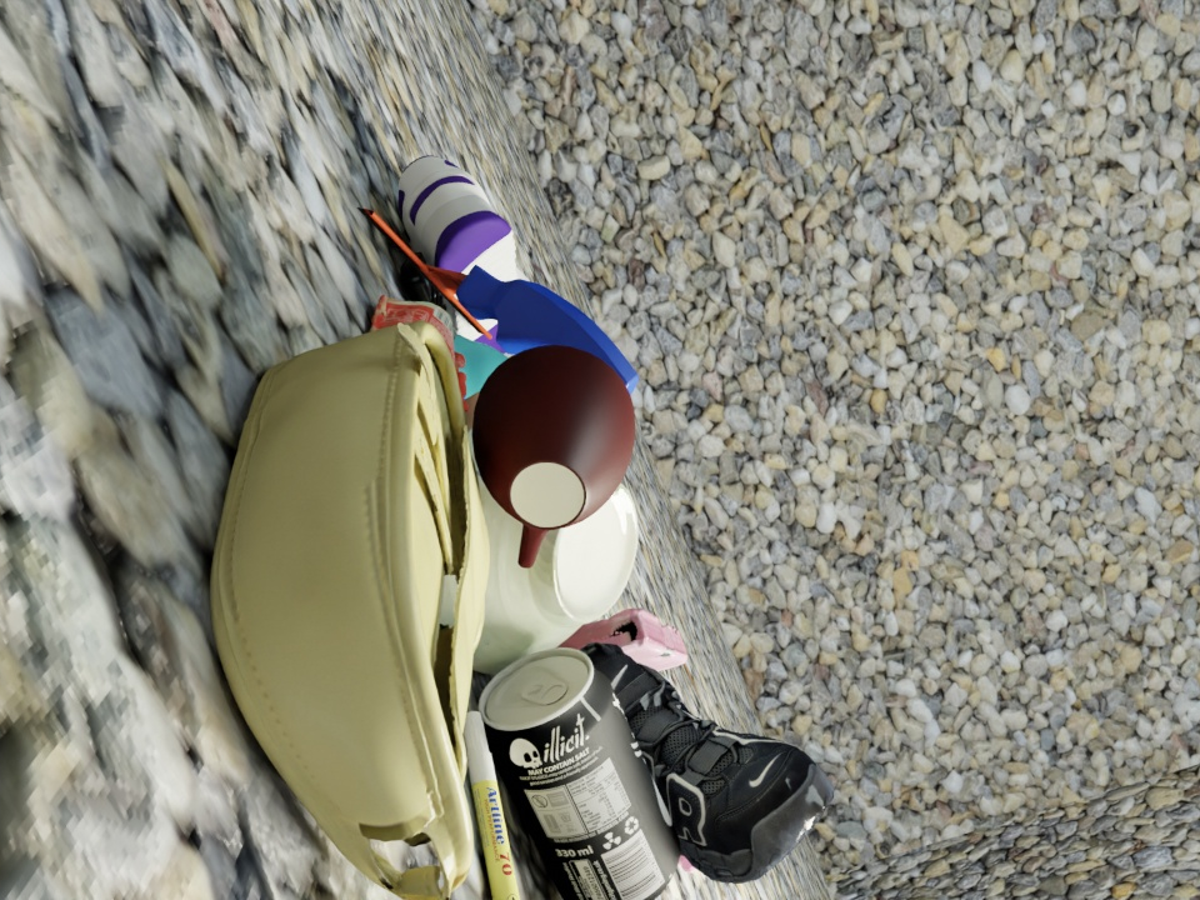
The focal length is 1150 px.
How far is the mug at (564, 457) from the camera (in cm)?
58.7
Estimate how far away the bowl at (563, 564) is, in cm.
68.7
